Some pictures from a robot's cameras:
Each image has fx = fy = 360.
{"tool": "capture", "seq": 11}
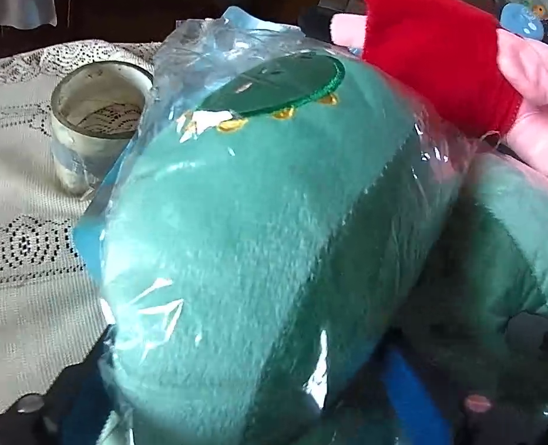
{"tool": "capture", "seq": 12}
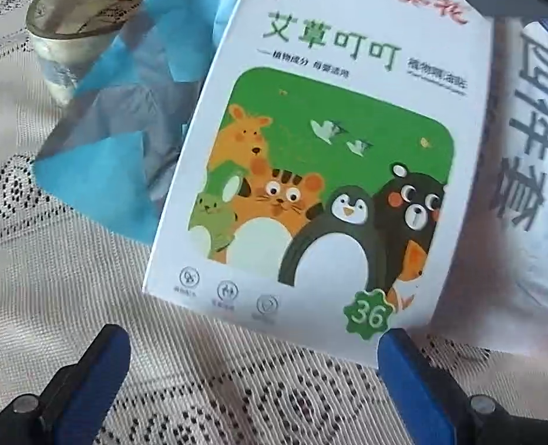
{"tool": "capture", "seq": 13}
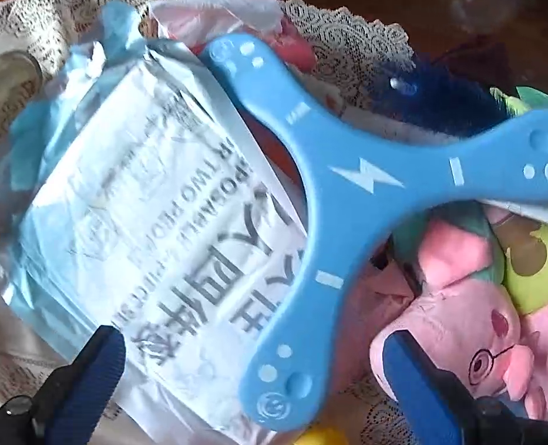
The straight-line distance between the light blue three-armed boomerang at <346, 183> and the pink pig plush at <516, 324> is fifteen centimetres.
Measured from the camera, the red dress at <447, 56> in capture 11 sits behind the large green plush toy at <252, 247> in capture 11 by ten centimetres.
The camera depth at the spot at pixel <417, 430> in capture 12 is eight centimetres.
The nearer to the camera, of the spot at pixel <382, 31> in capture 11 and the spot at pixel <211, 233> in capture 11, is the spot at pixel <211, 233> in capture 11.
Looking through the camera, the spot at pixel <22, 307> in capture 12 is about twelve centimetres away.
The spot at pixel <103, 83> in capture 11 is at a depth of twenty-four centimetres.
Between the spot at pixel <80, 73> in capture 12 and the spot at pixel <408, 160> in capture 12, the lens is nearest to the spot at pixel <408, 160> in capture 12.
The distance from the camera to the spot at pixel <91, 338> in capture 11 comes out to sixteen centimetres.
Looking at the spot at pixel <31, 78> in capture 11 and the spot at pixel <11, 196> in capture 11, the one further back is the spot at pixel <31, 78> in capture 11.
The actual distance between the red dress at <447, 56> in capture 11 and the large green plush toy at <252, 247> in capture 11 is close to eighteen centimetres.
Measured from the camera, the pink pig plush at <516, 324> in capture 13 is nineteen centimetres away.
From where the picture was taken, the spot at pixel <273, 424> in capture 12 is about twelve centimetres away.
